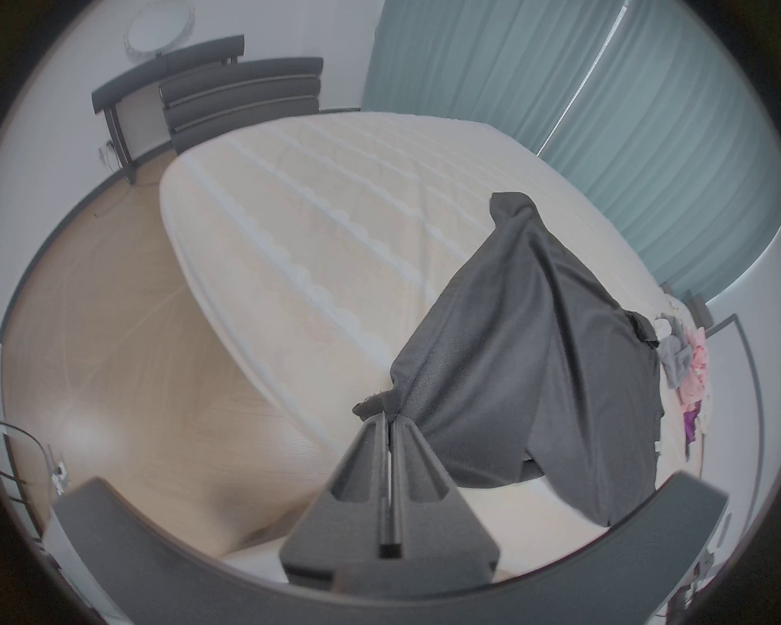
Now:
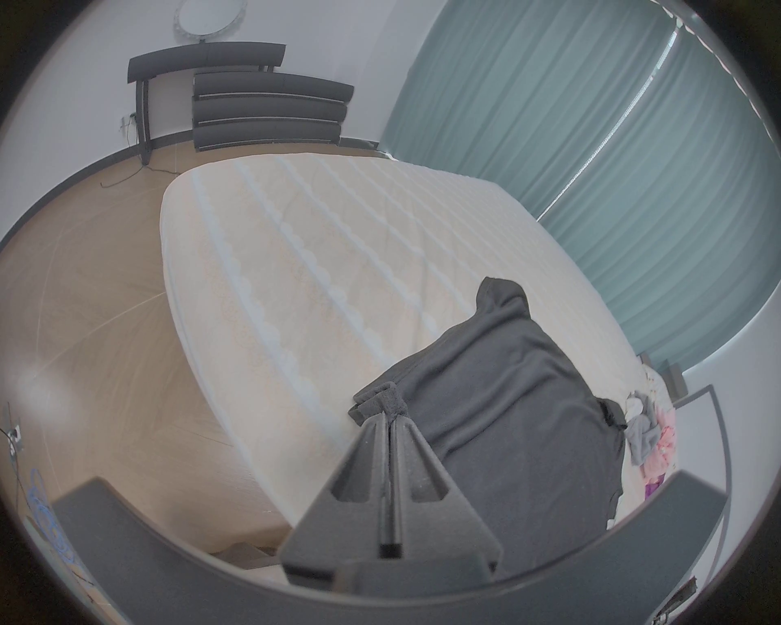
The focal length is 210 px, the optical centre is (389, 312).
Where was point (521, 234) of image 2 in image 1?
[520, 165]
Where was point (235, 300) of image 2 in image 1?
[242, 235]
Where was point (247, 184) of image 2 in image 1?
[238, 151]
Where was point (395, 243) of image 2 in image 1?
[389, 172]
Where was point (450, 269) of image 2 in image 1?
[449, 189]
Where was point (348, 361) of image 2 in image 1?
[358, 267]
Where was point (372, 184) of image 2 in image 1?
[357, 131]
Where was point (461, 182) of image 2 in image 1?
[448, 123]
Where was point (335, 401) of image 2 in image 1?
[350, 302]
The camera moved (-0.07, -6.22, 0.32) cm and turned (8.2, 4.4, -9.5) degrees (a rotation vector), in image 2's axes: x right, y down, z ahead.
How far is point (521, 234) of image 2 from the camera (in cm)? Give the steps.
In image 1: (520, 165)
Lens distortion: too large to triangulate
Estimated depth ≈ 64.4 cm
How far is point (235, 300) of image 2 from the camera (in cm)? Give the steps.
In image 1: (242, 235)
Lens distortion: too large to triangulate
Estimated depth ≈ 16.7 cm
